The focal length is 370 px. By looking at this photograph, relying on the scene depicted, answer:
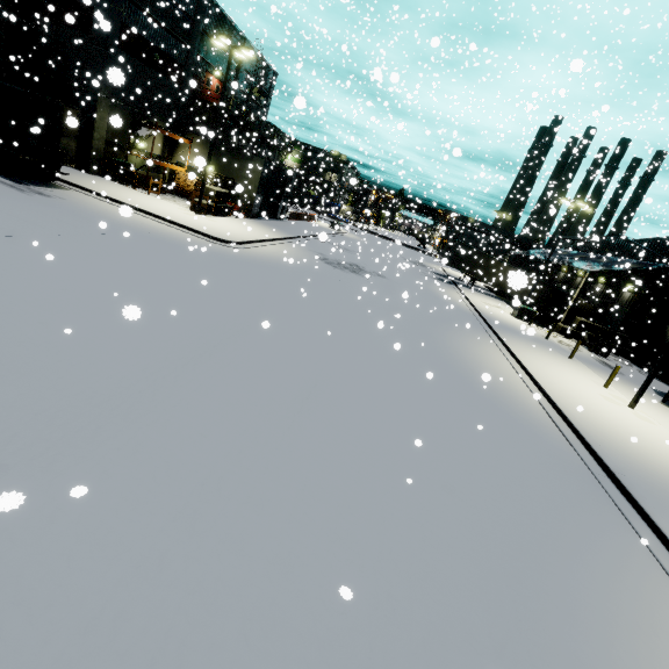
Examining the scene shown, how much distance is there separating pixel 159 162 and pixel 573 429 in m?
30.6

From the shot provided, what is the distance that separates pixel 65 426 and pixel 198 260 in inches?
434

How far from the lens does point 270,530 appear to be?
4845 mm

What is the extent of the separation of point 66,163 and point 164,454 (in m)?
20.1

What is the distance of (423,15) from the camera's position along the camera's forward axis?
1603 centimetres

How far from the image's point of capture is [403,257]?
5145 cm

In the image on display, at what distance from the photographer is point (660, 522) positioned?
759cm

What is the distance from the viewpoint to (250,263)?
17941 mm

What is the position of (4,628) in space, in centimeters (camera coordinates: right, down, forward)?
(-272, 242, 322)

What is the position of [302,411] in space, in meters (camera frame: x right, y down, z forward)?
(-0.63, 1.56, 7.60)

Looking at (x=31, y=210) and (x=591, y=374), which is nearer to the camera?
(x=31, y=210)

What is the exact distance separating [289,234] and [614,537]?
28.3m

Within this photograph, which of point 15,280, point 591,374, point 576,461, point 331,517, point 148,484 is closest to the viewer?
point 148,484

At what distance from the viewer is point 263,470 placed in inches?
227

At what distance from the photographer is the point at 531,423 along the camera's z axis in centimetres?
1102

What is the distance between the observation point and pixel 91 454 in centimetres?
505

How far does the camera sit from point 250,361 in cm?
882

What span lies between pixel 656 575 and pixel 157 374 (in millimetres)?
9681

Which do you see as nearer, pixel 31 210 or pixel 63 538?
pixel 63 538

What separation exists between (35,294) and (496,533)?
10.5 m

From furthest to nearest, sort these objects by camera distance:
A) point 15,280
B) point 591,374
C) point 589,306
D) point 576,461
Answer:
point 589,306 > point 591,374 > point 576,461 > point 15,280

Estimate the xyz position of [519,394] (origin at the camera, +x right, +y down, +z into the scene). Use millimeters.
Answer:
(6655, 2138, 13167)

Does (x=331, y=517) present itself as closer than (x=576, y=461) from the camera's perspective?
Yes
